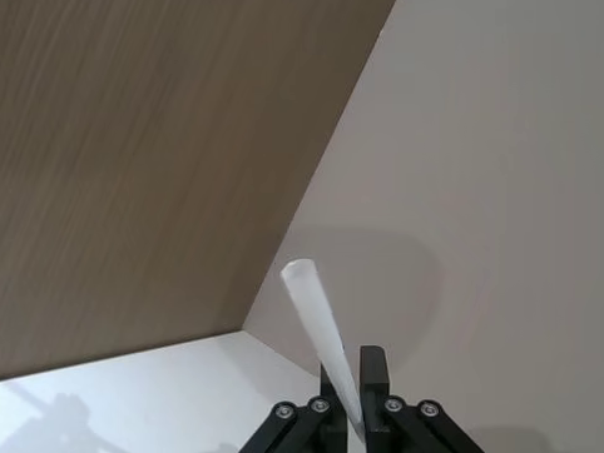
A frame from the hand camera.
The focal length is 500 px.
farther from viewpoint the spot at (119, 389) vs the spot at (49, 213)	the spot at (119, 389)
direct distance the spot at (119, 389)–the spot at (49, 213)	0.204 metres
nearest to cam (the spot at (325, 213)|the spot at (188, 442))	the spot at (188, 442)
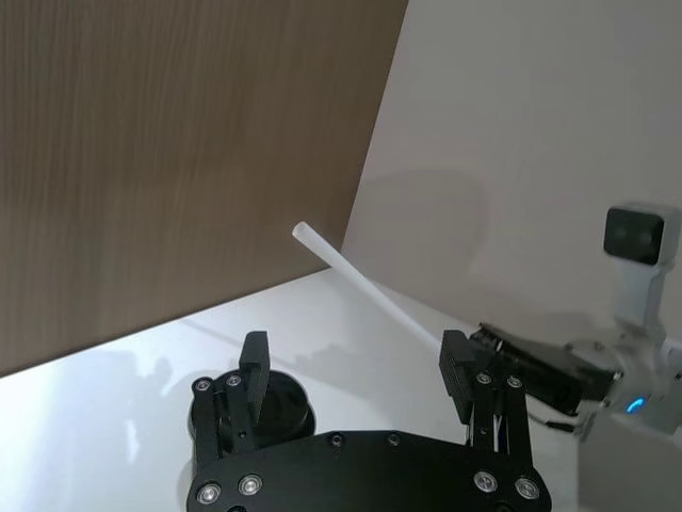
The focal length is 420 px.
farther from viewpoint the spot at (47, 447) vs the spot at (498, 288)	the spot at (498, 288)
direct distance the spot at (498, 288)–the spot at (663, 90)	0.384 metres
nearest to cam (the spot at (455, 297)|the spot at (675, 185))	the spot at (675, 185)
